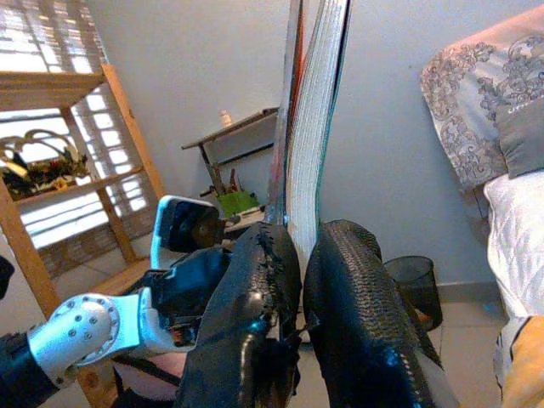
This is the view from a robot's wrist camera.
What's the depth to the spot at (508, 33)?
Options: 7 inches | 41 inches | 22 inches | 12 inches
41 inches
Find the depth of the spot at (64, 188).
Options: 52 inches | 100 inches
52 inches
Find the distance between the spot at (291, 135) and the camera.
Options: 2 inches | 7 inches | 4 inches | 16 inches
4 inches
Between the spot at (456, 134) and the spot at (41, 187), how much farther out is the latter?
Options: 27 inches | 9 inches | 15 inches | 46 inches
9 inches
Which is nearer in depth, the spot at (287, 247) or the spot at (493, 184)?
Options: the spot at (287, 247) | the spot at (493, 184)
the spot at (287, 247)
